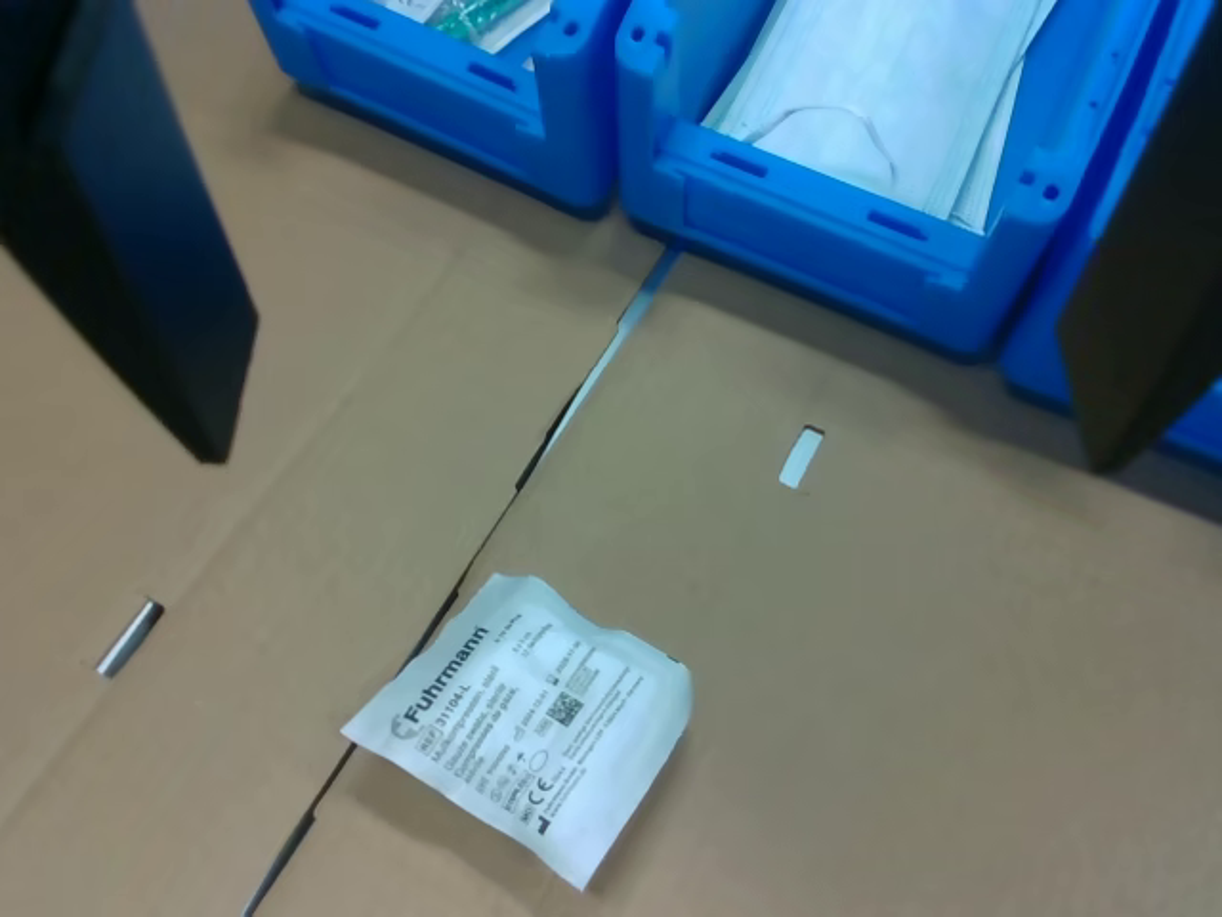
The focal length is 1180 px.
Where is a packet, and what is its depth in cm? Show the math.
Position in the image: (541, 717)
Opposite edges: (464, 809), (587, 620)
Size in the image = √((587 − 464)² + (809 − 620)²) = 225 px
Actual size ≈ 6.5 cm
Distance from the camera = focal length × actual size ÷ size in the image = 1180 × 6.5 ÷ 225 = 34.1 cm
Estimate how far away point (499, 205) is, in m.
0.481
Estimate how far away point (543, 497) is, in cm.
41.3
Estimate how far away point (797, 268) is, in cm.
44.2
